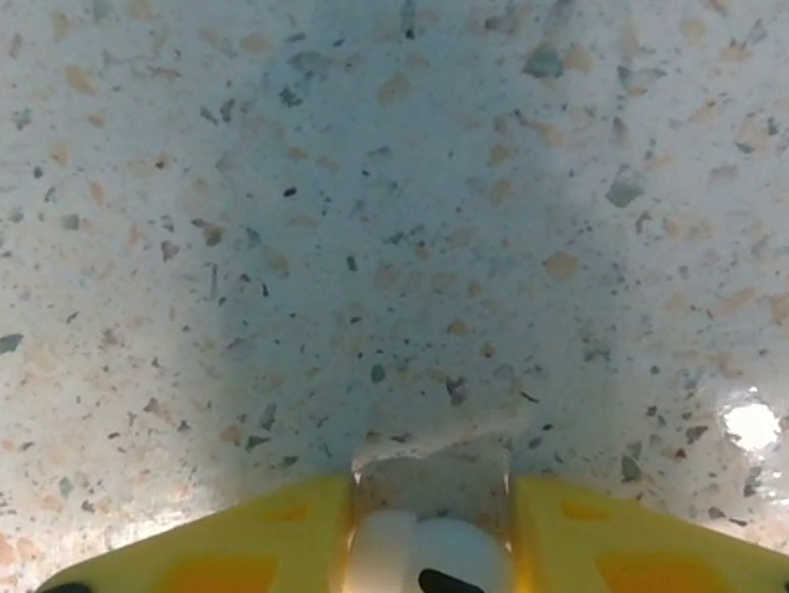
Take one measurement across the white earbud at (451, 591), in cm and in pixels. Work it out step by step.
Actual span ~ 2.0 cm
Opposite edges: (350, 591), (516, 591)
Span in pixels = 516 - 350 = 166 px
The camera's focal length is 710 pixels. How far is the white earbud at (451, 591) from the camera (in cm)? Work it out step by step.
Distance = focal length * actual span / span in pixels = 710 * 2.0 / 166 = 8.6 cm
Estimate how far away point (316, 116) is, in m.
0.079
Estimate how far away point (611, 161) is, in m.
0.080
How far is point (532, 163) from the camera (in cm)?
8.0
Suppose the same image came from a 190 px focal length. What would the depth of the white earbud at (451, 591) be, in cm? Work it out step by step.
Distance = focal length * actual span / span in pixels = 190 * 2.0 / 166 = 2.3 cm
